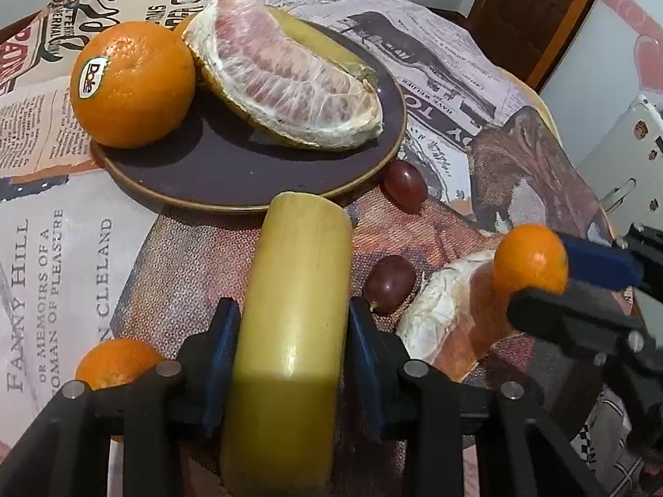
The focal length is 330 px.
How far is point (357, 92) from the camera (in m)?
0.161
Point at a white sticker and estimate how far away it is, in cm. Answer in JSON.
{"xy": [93, 72], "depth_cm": 11.4}
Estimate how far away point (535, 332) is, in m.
0.083
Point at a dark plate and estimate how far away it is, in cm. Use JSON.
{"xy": [214, 164], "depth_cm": 16.1}
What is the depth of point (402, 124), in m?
0.176
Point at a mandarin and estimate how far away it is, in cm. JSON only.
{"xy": [134, 75], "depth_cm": 12.1}
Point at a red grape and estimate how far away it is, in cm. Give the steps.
Location: (405, 184)
Edge pixels: (386, 166), (423, 202)
Size in pixels = √((423 − 386)² + (202 − 166)²) = 52 px
Actual size ≈ 2.6 cm
Distance = focal length × actual size ÷ size in pixels = 330 × 2.6 ÷ 52 = 16.5 cm
